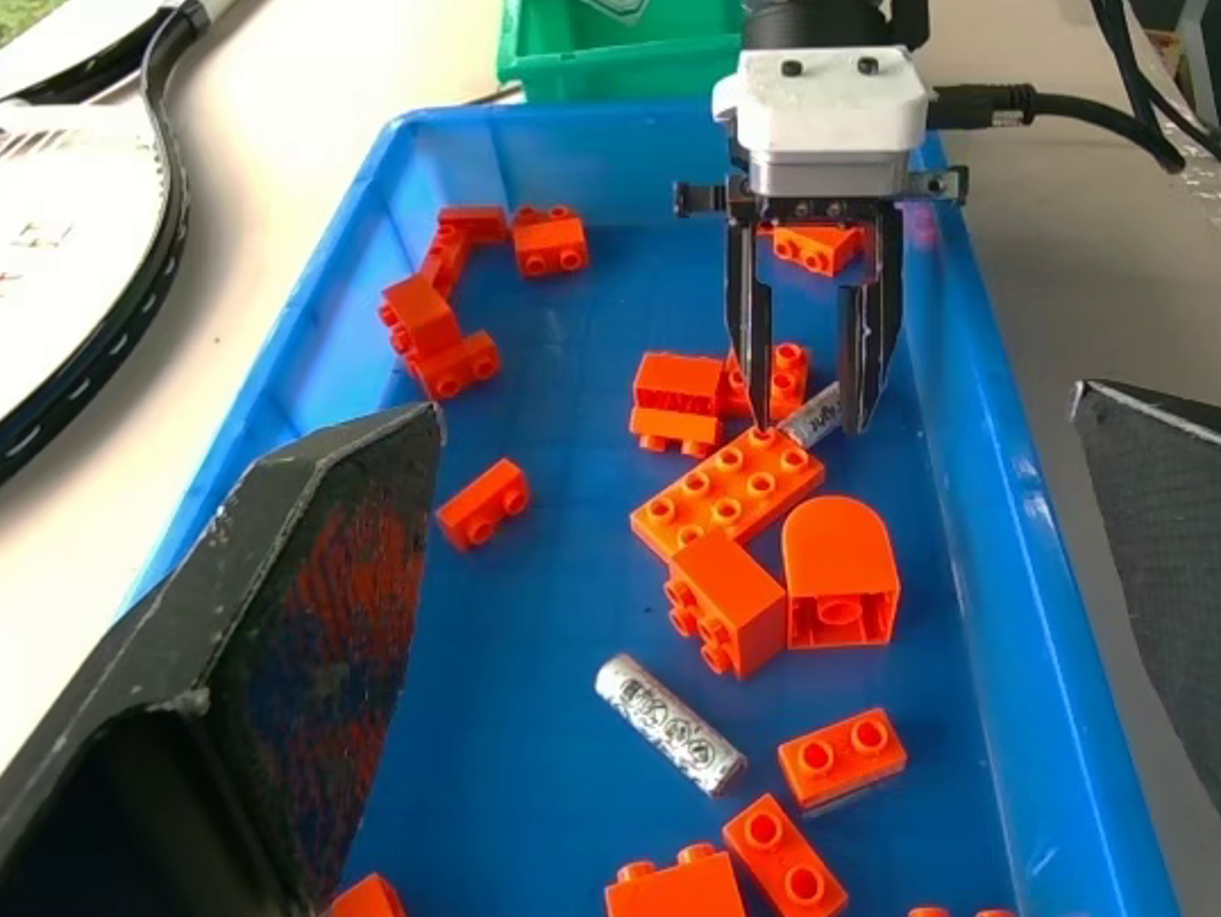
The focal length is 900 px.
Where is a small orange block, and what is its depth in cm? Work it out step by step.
Position in the image: (765, 840)
Edges: (761, 885), (810, 848)
Apparent size = √((810 - 761)² + (885 - 848)²) = 61 px
Real size ≈ 1.4 cm
Depth = focal length × real size / apparent size = 900 × 1.4 / 61 = 20.7 cm
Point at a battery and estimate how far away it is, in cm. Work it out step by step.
Position in the image: (645, 704)
Edges: (602, 665), (731, 780)
Apparent size = √((731 - 602)² + (780 - 665)²) = 173 px
Real size ≈ 4.6 cm
Depth = focal length × real size / apparent size = 900 × 4.6 / 173 = 23.9 cm
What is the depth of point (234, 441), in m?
0.254
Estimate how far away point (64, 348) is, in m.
0.374
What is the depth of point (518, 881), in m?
0.219
